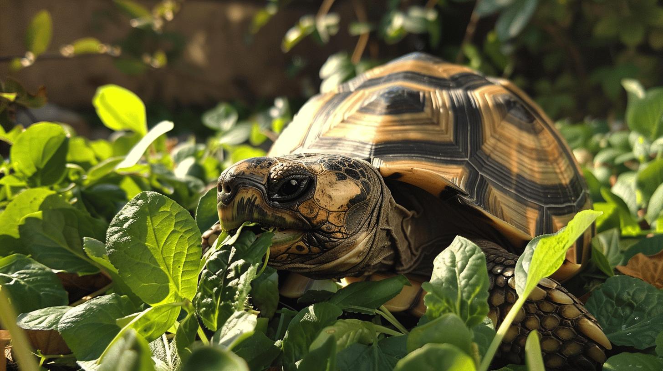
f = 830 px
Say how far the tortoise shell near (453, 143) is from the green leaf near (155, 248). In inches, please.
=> 6.8 inches
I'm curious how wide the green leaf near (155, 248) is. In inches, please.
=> 1.3 inches
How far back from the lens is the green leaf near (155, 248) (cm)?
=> 29.6 centimeters
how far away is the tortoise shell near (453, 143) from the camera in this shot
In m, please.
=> 0.409 meters
